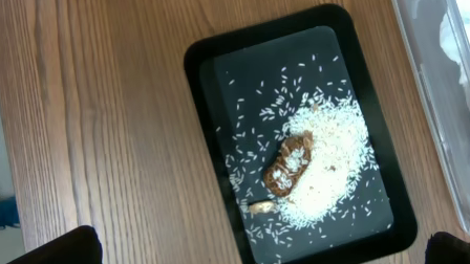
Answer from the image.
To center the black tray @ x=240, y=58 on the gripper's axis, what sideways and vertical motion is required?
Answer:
Move the gripper 1.1 inches to the left and 1.2 inches down.
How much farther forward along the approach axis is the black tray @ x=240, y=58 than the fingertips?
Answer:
The black tray @ x=240, y=58: 12.6 inches.
